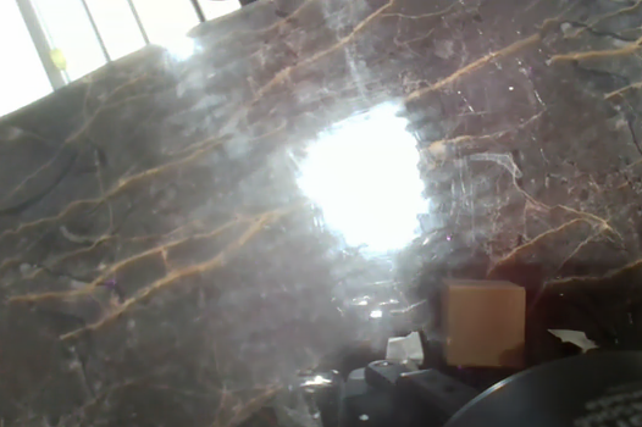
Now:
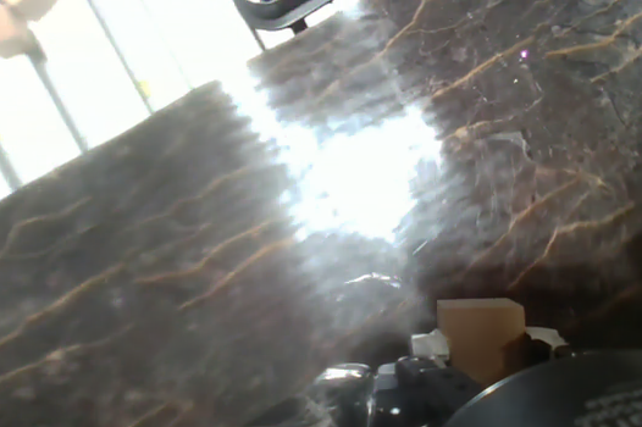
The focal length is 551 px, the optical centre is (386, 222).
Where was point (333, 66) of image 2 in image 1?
[287, 49]
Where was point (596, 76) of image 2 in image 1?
[612, 91]
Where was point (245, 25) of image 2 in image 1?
out of view
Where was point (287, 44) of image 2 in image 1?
[232, 16]
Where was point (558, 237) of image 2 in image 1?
[547, 290]
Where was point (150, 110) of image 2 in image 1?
[57, 85]
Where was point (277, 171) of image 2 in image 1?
[204, 174]
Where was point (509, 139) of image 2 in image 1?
[496, 161]
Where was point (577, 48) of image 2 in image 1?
[592, 53]
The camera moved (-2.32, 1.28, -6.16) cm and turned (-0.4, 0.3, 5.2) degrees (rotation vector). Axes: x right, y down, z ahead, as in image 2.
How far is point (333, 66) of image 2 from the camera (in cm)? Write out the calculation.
In image 1: (287, 49)
Lens distortion: small
Without the rotation = (287, 49) rotated by (0.4, -0.3, -5.2) degrees = (268, 54)
Disparity in x = 268 - 333 = -65 px
Pixels from centre = 268 - 386 = -118 px
Depth = (focal length * move right - pixels from centre * move ahead) / disparity = (551 * (-2.32) - (-118) * (-6.16)) / (-65) = (-1278.32 - 726.88) / (-65) = -2005.2 / (-65) = 30.8 cm
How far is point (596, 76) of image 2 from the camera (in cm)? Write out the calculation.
In image 1: (612, 91)
Lens distortion: small
Without the rotation = (612, 91) rotated by (0.4, -0.3, -5.2) degrees = (596, 67)
Disparity in y = 67 - 76 = -9 px, too small to triangulate
Depth ≈ 30.0 cm
